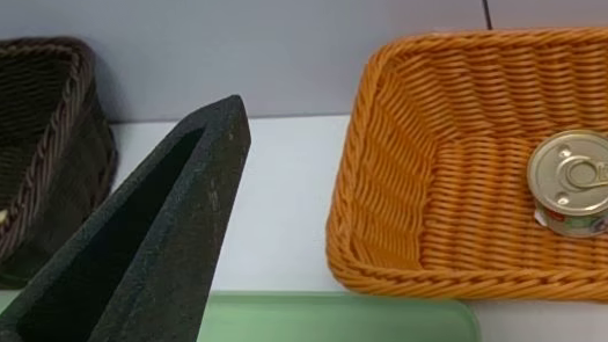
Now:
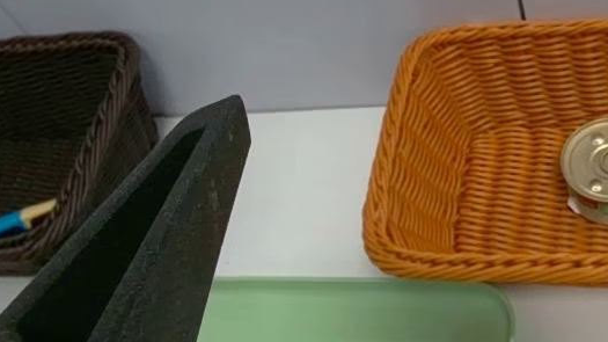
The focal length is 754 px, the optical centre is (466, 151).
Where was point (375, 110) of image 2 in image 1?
[339, 119]
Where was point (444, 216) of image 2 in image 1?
[409, 228]
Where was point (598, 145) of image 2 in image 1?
[564, 157]
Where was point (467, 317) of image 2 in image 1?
[432, 331]
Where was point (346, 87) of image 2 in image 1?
[310, 94]
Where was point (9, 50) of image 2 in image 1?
out of view
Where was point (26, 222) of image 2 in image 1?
out of view
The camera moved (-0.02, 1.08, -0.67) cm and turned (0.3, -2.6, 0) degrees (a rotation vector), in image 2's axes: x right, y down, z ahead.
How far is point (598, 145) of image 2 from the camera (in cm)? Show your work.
Same point in image 1: (564, 157)
Lens distortion: small
Corrected for the turn = (564, 157) rotated by (-0.3, 2.6, 0) degrees = (599, 161)
Parallax in y = 161 - 145 = 16 px
Pixels from centre = 161 - 151 = 10 px
Depth = (focal length × move down - pixels from centre × move ahead) / parallax = (754 × 1.08 - 10 × (-0.67)) / 16 = (814.32 - (-6.7)) / 16 = 821.02 / 16 = 51.3 cm
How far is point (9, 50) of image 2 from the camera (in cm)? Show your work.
Same point in image 1: out of view, so can't triangulate
Depth ≈ 60.5 cm
